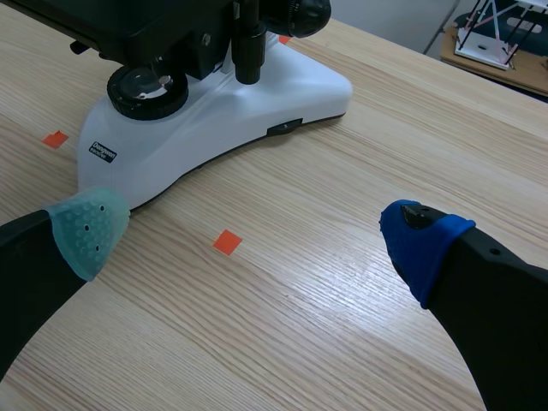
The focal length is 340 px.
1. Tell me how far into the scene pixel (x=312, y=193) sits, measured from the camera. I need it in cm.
33.6 cm.
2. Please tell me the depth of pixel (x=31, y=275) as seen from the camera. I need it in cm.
8.2 cm.
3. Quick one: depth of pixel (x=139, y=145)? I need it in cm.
26.8 cm.
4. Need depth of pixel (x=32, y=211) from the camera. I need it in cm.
29.7 cm.
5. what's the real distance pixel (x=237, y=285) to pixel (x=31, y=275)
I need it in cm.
20.7 cm.
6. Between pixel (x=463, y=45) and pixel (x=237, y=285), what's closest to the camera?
Pixel (x=237, y=285).
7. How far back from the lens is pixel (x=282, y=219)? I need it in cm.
31.7 cm.
